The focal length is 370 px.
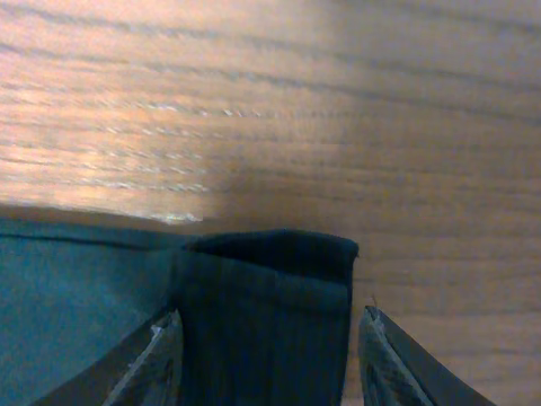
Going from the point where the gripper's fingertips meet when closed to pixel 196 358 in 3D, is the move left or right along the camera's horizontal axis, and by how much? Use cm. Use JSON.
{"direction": "left", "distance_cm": 2.1}

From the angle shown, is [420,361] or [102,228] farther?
[102,228]

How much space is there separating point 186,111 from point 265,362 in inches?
3.00

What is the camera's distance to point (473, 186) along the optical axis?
109 mm

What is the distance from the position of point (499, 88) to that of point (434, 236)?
0.051 m

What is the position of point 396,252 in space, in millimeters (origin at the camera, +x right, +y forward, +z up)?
(37, 107, -14)

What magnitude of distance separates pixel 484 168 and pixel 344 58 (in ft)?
0.177

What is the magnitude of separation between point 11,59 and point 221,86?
0.213 ft

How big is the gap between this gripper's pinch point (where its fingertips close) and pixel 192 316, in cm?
2.3

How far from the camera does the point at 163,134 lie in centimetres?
10.9

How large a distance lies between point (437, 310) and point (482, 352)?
17 millimetres

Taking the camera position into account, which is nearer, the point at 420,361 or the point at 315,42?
the point at 420,361

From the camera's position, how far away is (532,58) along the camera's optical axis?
0.369 ft

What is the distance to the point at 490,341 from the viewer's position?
0.105 m

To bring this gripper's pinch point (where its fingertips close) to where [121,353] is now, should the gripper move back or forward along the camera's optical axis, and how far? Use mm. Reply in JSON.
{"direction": "back", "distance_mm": 28}

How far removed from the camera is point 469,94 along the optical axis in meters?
0.111

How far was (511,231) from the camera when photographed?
108mm

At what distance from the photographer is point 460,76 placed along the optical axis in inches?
4.40

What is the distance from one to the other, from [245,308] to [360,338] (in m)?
0.032

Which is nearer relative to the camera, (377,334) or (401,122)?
(377,334)

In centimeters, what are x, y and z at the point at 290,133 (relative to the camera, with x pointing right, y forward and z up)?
(0.6, 11.0, 2.1)

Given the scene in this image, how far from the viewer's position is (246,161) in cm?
10.9

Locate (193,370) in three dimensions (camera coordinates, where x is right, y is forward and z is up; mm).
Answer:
(-21, 101, -46)

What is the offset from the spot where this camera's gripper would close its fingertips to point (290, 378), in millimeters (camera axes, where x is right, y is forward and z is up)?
(5, 6, -14)

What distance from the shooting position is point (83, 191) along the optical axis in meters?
0.108
